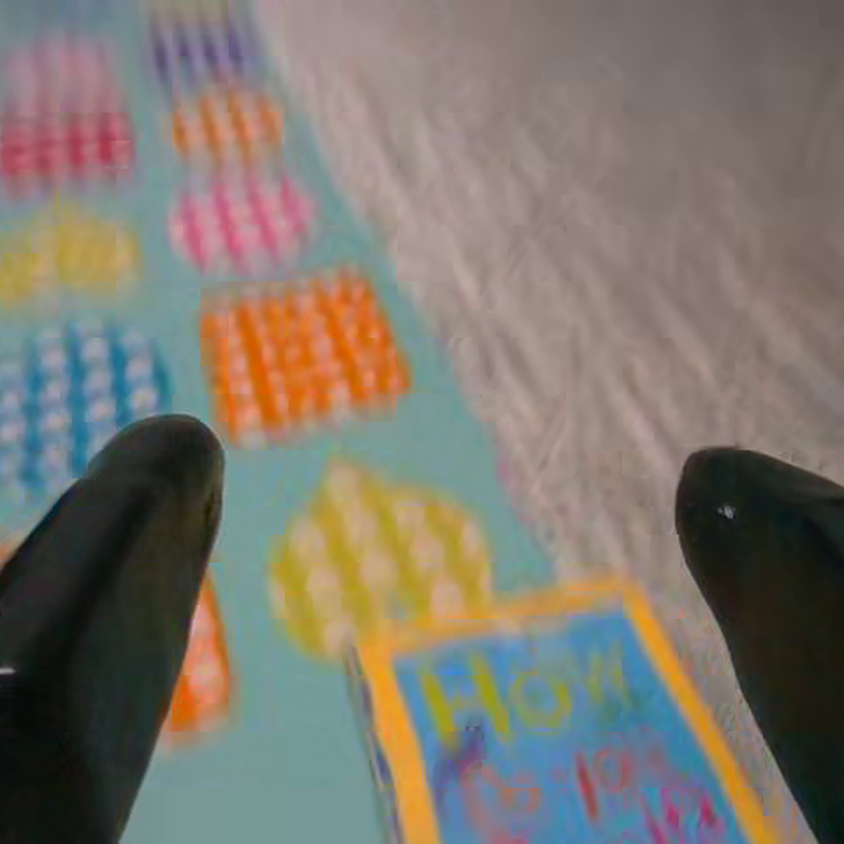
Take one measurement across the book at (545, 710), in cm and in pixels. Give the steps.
Real size: about 15.8 cm
Edges: (370, 710), (707, 710)
Apparent size = 707 - 370 = 337 px
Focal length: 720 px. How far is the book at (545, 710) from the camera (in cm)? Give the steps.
Distance from the camera = focal length * real size / apparent size = 720 * 15.8 / 337 = 33.8 cm
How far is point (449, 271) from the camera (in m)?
0.550
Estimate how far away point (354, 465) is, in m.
0.427
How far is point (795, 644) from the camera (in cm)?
7.5
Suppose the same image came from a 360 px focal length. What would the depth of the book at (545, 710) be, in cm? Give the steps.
Distance from the camera = focal length * real size / apparent size = 360 * 15.8 / 337 = 16.9 cm
